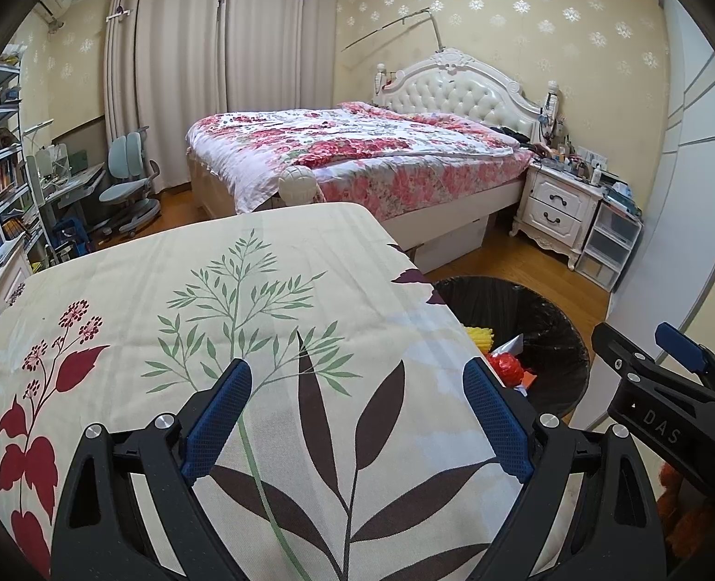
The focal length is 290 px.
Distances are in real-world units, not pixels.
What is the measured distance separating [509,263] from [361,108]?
1804 mm

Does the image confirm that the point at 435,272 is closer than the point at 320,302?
No

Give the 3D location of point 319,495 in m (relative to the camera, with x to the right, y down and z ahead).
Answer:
(-0.022, 0.121, 0.136)

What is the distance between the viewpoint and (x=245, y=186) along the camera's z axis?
64.9 centimetres

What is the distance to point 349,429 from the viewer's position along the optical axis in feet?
0.57

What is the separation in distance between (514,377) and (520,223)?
176.0cm

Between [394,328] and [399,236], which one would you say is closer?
[394,328]

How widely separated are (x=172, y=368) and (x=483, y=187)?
4.628ft

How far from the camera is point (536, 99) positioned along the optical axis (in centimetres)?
147.8

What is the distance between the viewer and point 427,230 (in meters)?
1.11

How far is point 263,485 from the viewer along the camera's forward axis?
137 millimetres

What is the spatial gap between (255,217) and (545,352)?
19.86 inches

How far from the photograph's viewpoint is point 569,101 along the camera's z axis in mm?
1282

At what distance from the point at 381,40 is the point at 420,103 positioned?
1027 millimetres

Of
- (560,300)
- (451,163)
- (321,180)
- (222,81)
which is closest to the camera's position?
(321,180)

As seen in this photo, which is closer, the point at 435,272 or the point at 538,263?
the point at 435,272

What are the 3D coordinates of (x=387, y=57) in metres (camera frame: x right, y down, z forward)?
(0.319, -2.481, 2.281)

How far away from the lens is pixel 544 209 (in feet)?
4.92

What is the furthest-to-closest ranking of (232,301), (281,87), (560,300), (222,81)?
1. (281,87)
2. (222,81)
3. (560,300)
4. (232,301)

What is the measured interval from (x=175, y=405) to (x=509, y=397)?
0.21 meters

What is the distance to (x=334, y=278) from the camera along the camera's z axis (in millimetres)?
299

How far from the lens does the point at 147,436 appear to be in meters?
0.06

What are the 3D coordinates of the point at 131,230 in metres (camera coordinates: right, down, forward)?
(-1.767, -0.455, 1.670)
